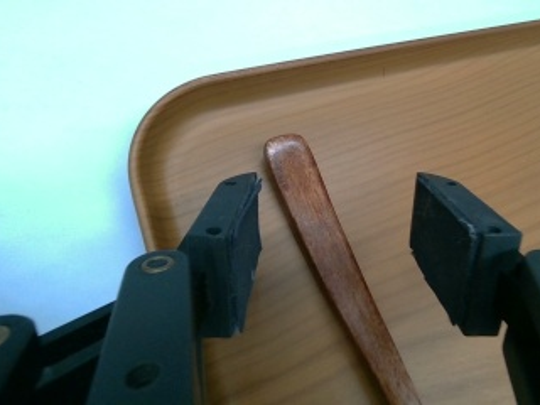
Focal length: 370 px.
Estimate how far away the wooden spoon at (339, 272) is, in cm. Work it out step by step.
Physical size ~ 1.2 cm
Opposite edges: (322, 280), (356, 265)
Size in pixels = sqrt((356 - 322)**2 + (280 - 265)**2) = 37 px
Distance from the camera = focal length * physical size / size in pixels = 370 * 1.2 / 37 = 12.0 cm
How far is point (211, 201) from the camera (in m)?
0.087
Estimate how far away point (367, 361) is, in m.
0.111
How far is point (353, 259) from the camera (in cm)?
12.0
